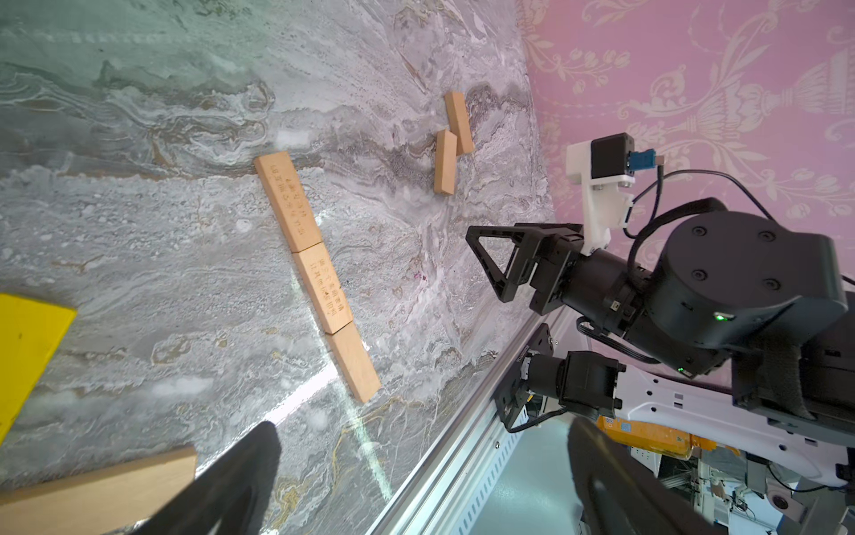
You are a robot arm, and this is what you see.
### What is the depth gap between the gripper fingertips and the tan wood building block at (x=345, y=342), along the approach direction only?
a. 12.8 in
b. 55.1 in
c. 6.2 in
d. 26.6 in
c.

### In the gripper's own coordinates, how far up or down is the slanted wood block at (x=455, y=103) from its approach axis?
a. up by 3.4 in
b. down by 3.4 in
a.

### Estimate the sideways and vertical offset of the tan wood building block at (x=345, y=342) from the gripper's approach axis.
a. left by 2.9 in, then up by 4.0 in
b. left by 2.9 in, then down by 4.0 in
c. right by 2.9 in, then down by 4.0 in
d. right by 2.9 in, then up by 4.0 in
b.

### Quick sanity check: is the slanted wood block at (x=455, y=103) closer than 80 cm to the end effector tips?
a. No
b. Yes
b.

